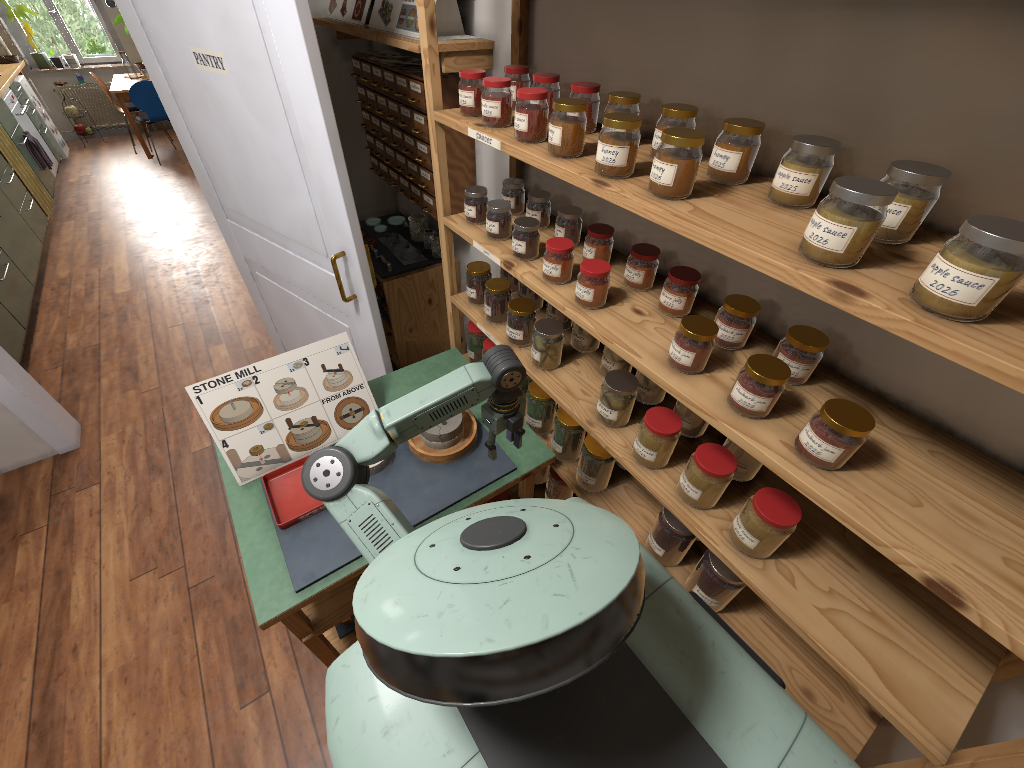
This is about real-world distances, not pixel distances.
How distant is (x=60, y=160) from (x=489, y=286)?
7.387 m

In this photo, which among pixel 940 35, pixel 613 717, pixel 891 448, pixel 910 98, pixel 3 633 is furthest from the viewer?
pixel 3 633

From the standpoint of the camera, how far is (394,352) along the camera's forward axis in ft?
7.686

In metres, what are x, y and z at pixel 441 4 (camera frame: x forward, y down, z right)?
(1.256, -1.107, -0.206)

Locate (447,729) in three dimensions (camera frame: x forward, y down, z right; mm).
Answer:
(387, 311, -58)

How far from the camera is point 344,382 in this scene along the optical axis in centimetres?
129.3

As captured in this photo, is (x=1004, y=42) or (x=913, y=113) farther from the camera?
(x=913, y=113)

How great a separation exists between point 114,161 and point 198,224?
268.6 centimetres

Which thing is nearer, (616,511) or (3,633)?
(616,511)

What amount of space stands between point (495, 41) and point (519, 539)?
57.54 inches

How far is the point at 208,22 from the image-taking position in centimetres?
117.5

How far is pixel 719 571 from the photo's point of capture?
936mm

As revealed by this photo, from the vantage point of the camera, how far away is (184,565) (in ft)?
5.857

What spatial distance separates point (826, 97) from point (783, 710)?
854 mm

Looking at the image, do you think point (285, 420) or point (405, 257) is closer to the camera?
point (285, 420)

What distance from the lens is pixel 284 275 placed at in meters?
1.787

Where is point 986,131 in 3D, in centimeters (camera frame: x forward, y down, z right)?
(56.6, -33.2, 62.4)

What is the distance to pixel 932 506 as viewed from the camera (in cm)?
61.8

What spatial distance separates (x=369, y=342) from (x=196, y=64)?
0.983m

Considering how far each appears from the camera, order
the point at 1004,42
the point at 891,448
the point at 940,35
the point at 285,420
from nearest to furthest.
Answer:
the point at 1004,42 → the point at 940,35 → the point at 891,448 → the point at 285,420

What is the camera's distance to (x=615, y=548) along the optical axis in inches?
13.40

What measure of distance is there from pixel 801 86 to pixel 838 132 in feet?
0.327

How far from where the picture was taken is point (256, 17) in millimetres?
1050
